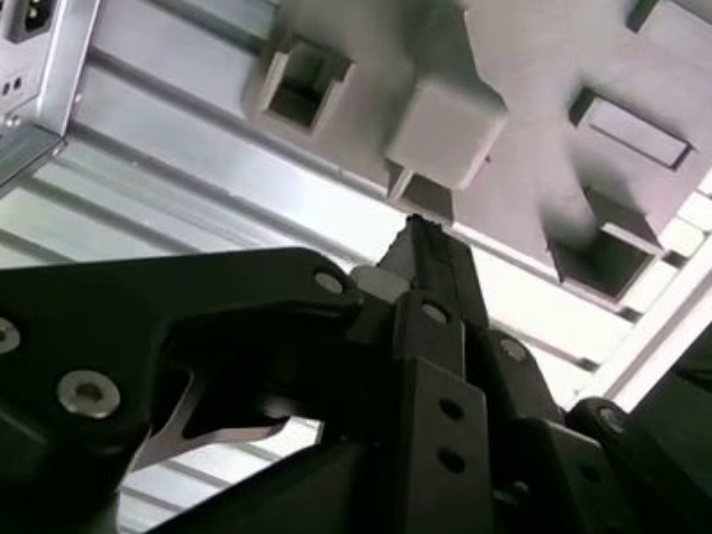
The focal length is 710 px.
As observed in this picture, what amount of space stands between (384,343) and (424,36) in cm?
22.9

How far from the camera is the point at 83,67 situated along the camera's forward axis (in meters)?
0.349

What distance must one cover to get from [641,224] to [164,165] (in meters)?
0.240

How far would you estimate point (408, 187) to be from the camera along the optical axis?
333 millimetres

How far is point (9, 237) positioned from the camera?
398mm

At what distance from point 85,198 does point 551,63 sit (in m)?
0.246

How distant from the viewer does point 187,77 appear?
34.9cm

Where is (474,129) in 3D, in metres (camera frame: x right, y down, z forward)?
(0.033, -0.038, 0.201)

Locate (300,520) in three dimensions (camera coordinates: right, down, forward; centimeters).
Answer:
(-0.6, 2.7, 7.5)

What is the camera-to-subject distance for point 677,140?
32.9 centimetres

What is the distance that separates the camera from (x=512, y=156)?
0.347 meters

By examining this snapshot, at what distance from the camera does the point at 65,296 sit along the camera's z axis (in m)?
0.089

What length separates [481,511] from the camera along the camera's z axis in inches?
3.10

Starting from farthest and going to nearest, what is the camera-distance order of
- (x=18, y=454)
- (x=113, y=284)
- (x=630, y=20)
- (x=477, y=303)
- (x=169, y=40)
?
(x=169, y=40), (x=630, y=20), (x=477, y=303), (x=113, y=284), (x=18, y=454)

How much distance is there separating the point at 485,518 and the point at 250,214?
1.035ft

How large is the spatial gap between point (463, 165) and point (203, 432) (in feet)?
0.413

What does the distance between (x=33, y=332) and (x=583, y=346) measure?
367 mm

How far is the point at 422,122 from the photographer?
201 millimetres

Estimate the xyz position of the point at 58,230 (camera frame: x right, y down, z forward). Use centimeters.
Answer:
(-16.2, -2.0, 39.3)

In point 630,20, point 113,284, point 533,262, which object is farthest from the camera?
point 533,262

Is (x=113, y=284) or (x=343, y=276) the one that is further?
(x=343, y=276)

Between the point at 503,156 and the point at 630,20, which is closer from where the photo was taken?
the point at 630,20

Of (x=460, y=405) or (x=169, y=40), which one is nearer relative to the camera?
(x=460, y=405)
